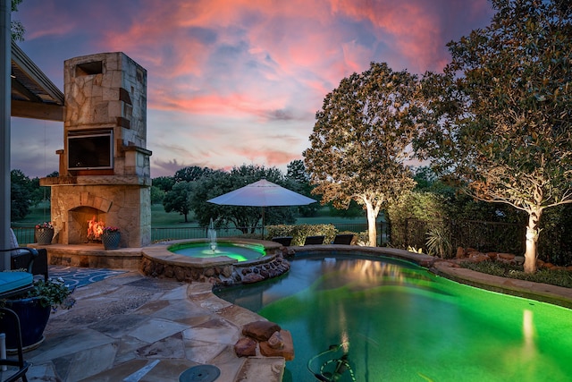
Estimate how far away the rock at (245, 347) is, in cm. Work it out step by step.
Endpoints: (233, 347), (257, 347)
Real span ≈ 25.2 cm
Span in the image = 257 - 233 = 24 px
Focal length ≈ 290 px
Depth = focal length × real span / span in the image = 290 × 25.2 / 24 = 304.5 cm
